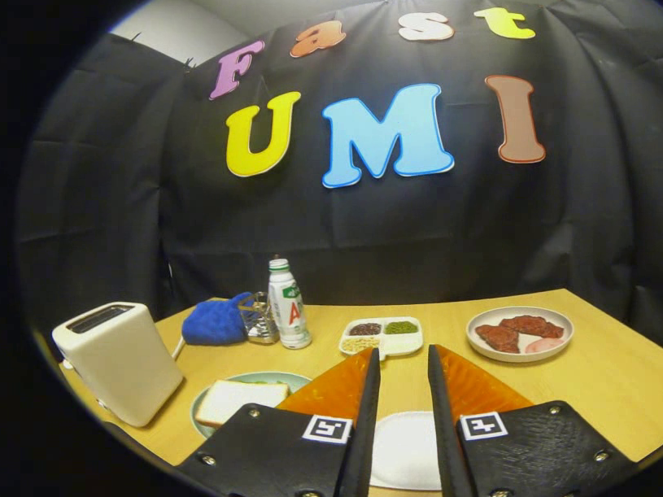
the blue cloth at (215, 321) distance from viewpoint (m) = 0.537
depth of the white bottle at (288, 305) (m) = 0.481
the blue cloth at (215, 321) to the white bottle at (288, 305) dist (m) = 0.204
